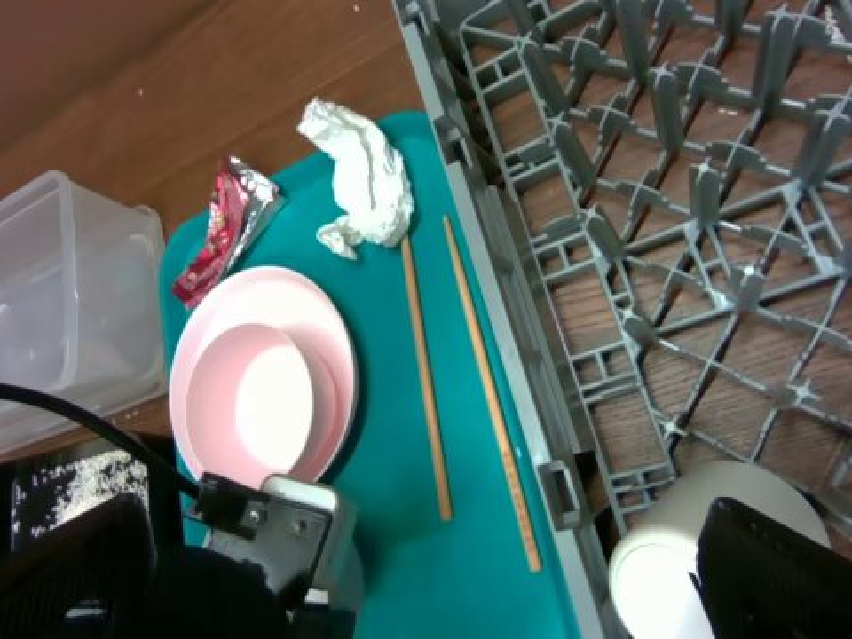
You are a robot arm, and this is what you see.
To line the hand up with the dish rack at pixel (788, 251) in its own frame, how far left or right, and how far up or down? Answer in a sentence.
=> To center the dish rack at pixel (788, 251) on the tool axis, the gripper moves 19.3 centimeters right and 2.3 centimeters down.
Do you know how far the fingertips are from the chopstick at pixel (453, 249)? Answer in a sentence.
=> The gap from the gripper tips to the chopstick at pixel (453, 249) is around 32.3 centimeters.
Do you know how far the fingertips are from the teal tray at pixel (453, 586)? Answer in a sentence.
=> The gap from the gripper tips to the teal tray at pixel (453, 586) is around 31.1 centimeters.
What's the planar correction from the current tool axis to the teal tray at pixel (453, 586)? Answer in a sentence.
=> In the gripper frame, pointing the fingers straight at the teal tray at pixel (453, 586) calls for a shift of 1.9 centimeters right and 24.2 centimeters down.
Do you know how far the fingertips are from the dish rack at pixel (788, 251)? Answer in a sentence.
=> The gap from the gripper tips to the dish rack at pixel (788, 251) is around 29.5 centimeters.
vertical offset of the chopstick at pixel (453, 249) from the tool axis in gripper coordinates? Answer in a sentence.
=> The TCP, moving up or down in the end effector's frame to center on the chopstick at pixel (453, 249), needs to go 5.4 centimeters down.
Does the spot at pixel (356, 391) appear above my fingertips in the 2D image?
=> Yes.
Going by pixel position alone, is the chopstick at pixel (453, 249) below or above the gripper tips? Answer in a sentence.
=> In the picture, the chopstick at pixel (453, 249) is above the gripper tips.
